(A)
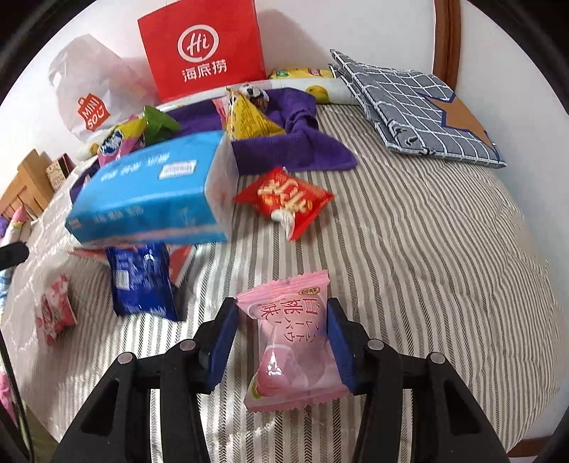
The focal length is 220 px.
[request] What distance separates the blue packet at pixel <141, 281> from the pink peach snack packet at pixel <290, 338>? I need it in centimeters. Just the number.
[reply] 10.0
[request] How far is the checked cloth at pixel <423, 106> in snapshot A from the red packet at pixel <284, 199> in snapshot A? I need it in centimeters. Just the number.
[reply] 33.1
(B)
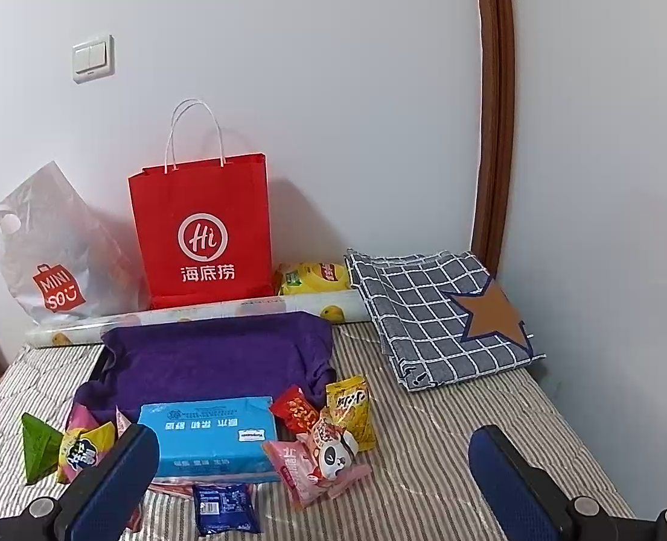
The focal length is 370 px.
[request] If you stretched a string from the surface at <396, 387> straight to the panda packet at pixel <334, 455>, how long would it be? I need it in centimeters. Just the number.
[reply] 21.1
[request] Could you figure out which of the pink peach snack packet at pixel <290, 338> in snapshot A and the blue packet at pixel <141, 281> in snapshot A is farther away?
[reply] blue packet
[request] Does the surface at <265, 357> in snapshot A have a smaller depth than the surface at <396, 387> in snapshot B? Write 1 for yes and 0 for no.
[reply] 1
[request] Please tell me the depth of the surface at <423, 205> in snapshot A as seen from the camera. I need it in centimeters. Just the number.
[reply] 17.0
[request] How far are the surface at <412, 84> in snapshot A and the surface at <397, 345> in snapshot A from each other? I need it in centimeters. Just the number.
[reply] 47.0
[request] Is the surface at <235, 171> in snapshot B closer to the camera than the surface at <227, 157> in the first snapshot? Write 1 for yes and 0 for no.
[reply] 0
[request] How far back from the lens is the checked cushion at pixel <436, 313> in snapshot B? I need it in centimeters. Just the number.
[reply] 60.3
